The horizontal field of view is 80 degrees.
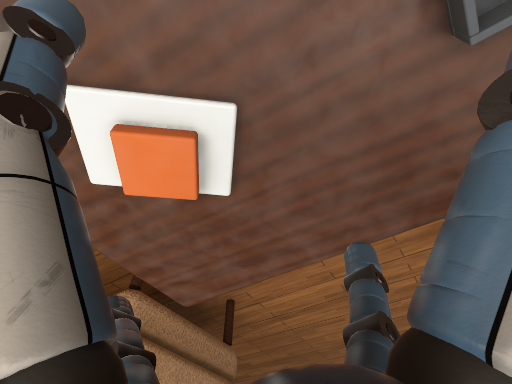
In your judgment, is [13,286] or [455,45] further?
[455,45]

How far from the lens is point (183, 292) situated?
574 mm

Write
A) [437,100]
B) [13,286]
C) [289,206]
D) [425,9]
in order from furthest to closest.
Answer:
[289,206] > [437,100] > [425,9] > [13,286]

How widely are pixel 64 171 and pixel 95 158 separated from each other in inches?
13.42

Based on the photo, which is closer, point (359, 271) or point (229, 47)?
point (359, 271)

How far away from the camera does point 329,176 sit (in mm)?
387

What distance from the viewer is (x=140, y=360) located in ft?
0.386

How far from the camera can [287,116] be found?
333mm

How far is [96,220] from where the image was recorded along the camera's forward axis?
1.462 feet

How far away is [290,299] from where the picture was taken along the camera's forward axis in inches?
82.08

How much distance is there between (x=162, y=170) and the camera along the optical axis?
13.60 inches

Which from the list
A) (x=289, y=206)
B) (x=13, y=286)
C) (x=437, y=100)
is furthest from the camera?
(x=289, y=206)

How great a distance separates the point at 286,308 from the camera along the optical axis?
2167mm

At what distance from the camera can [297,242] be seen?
18.66 inches

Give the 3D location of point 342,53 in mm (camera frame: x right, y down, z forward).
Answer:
(83, -132, 289)

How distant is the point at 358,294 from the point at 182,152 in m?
0.245

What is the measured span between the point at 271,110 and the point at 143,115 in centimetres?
13.7

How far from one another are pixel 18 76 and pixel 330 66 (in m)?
0.282

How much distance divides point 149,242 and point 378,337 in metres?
0.421

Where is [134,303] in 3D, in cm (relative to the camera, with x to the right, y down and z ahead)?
(-54.6, 50.1, 136.0)

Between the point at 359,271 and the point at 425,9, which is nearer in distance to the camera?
the point at 359,271

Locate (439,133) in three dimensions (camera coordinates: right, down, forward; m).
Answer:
(0.209, -0.067, 0.345)

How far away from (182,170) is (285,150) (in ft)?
0.403
